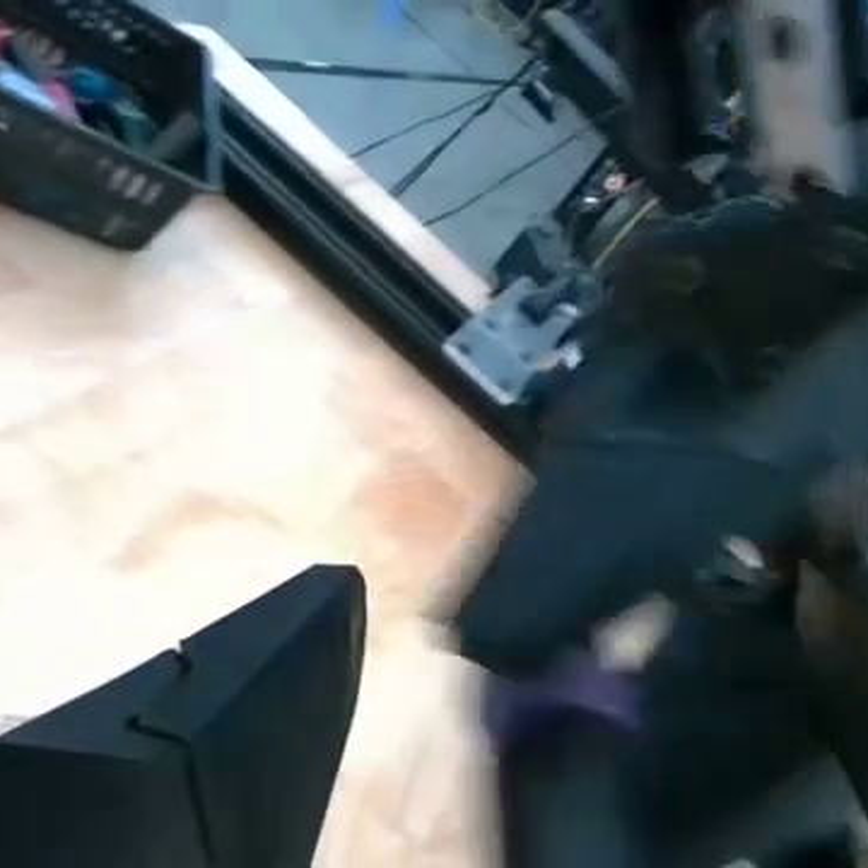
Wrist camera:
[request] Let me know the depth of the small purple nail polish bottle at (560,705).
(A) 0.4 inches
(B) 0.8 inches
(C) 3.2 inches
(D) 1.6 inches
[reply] C
